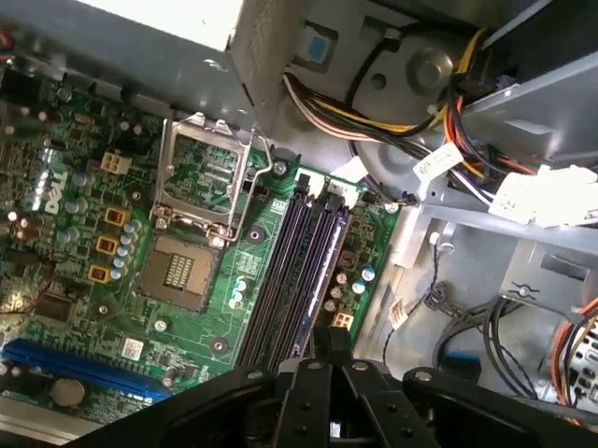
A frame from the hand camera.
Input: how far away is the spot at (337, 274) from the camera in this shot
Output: 8.6 inches
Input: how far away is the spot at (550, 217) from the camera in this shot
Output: 4.5 inches
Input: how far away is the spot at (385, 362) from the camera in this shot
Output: 10.0 inches
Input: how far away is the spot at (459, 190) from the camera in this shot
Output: 9.1 inches
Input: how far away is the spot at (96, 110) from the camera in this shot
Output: 8.5 inches
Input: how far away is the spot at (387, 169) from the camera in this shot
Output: 9.2 inches
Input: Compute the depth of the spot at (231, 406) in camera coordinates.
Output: 3.9 inches
